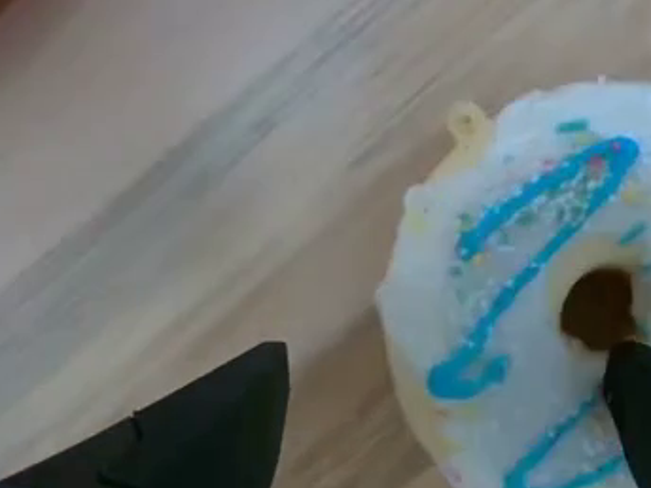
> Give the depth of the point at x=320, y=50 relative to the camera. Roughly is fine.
approximately 5 inches
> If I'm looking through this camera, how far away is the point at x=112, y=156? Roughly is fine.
approximately 5 inches
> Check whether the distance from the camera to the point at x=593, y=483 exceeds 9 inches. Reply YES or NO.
NO
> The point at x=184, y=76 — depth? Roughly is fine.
approximately 5 inches
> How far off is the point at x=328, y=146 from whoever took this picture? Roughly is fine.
approximately 5 inches
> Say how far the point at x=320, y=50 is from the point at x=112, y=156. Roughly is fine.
approximately 2 inches
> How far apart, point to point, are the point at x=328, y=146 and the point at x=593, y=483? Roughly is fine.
approximately 3 inches
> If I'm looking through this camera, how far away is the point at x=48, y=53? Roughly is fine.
approximately 5 inches
